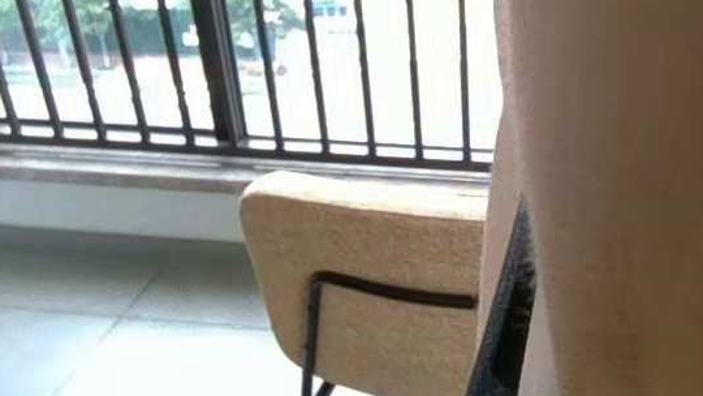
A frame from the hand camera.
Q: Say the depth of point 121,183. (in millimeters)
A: 2379 mm.
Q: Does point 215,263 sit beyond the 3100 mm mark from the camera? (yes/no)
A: No.
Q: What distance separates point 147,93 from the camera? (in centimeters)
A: 237.4 cm.
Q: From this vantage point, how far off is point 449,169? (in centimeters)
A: 217.3 cm.
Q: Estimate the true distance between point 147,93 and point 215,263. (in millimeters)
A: 488 mm.
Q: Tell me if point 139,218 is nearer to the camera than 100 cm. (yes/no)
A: No.
